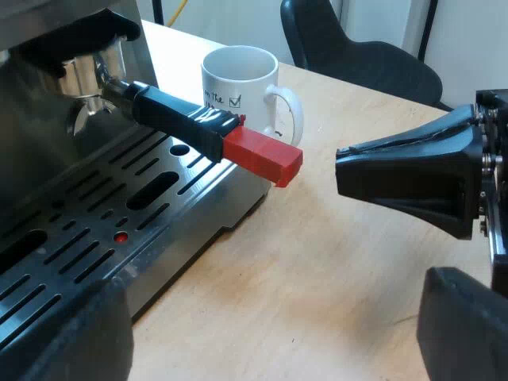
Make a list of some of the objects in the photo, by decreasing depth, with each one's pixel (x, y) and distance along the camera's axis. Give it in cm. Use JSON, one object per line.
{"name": "black chair", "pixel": [317, 43], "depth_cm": 102.7}
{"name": "white mug", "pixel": [240, 80], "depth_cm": 55.0}
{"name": "silver espresso machine", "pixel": [90, 193], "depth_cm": 40.6}

